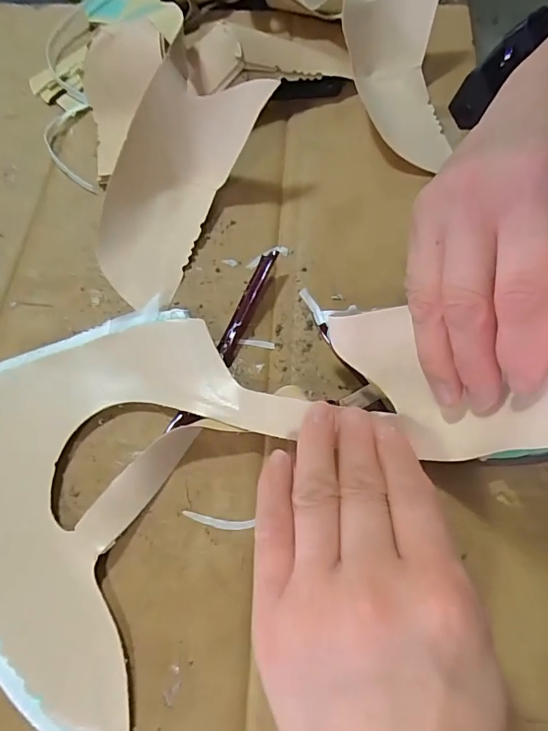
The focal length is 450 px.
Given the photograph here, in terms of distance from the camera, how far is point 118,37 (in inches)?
11.86

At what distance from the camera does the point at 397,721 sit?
0.123m

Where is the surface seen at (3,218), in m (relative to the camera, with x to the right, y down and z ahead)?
(-0.174, -0.095, 0.287)

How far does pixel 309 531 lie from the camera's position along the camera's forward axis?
0.514 feet

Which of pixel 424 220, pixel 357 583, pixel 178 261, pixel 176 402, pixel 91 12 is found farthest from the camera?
pixel 91 12

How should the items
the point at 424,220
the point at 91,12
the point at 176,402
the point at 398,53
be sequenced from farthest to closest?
the point at 91,12 → the point at 398,53 → the point at 176,402 → the point at 424,220

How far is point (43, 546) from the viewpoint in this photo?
0.203 m

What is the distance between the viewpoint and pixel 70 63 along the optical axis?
0.345 meters

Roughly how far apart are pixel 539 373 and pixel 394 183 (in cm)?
18.3

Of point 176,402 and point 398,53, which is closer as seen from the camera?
point 176,402

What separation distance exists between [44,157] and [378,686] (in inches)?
13.72

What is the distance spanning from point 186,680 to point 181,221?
0.811 ft

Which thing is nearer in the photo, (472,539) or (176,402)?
(472,539)

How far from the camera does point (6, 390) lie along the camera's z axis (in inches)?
9.30

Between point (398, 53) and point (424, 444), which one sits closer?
point (424, 444)

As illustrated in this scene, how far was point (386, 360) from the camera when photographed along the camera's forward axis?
0.210 meters

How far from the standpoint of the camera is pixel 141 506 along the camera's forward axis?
21.2 centimetres

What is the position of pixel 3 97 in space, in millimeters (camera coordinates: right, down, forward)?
(-203, -201, 335)

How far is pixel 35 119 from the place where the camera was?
0.326 metres

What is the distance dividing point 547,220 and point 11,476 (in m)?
0.251

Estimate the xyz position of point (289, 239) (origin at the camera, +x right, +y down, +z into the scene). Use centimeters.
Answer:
(1.0, -8.0, 28.3)

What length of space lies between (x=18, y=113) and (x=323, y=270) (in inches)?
10.22

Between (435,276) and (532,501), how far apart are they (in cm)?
11.4
